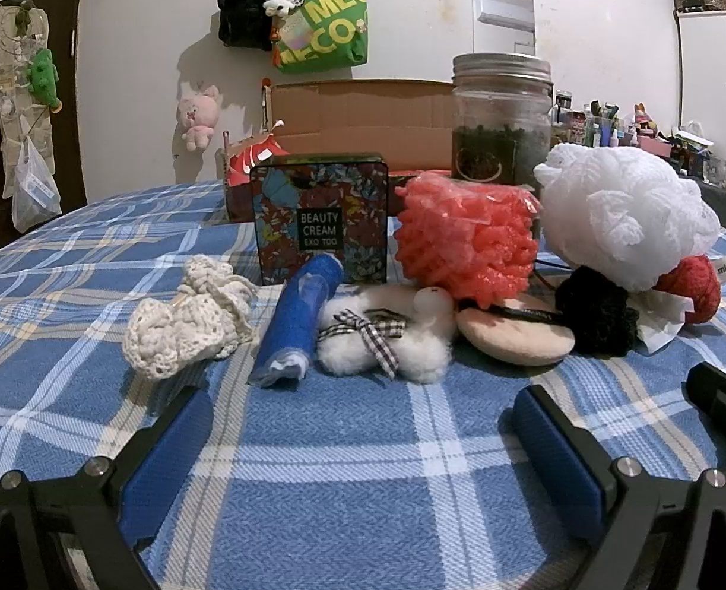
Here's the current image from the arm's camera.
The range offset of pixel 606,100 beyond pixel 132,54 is 20.2 centimetres.
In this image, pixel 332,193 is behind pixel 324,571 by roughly 10.8 centimetres.
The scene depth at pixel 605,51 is 115.5 centimetres.
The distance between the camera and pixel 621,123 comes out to 118.5 centimetres.
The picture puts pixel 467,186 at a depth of 13.4 centimetres.
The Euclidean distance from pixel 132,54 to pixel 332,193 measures 163.7 centimetres.
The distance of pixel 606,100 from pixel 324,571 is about 195.6 centimetres.
